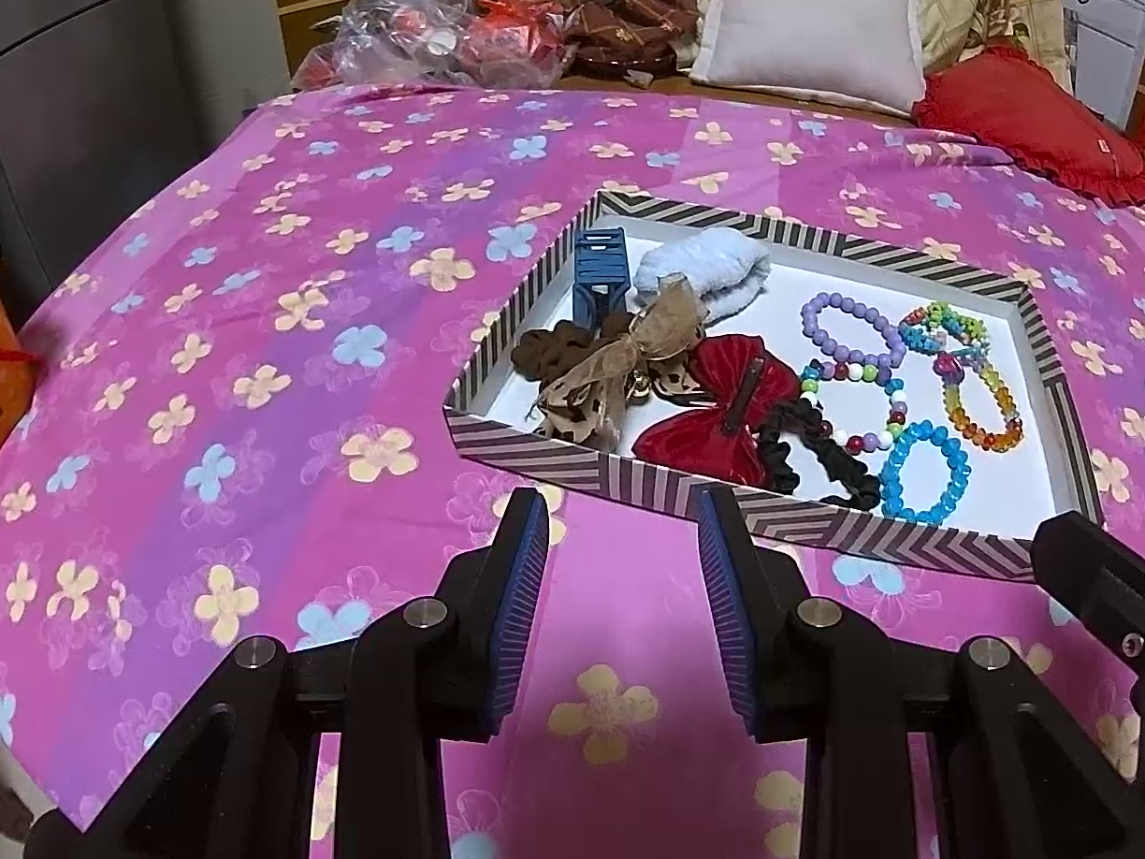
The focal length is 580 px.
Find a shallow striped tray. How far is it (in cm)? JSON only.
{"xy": [822, 530], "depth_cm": 23.0}
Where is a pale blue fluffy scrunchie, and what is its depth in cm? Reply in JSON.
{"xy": [705, 276], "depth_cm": 33.7}
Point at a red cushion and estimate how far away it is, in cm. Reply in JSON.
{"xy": [1037, 126], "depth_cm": 63.0}
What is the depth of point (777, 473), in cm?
25.1
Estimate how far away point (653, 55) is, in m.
0.855
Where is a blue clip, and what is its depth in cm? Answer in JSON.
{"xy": [599, 276], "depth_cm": 31.2}
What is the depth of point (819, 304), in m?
0.364
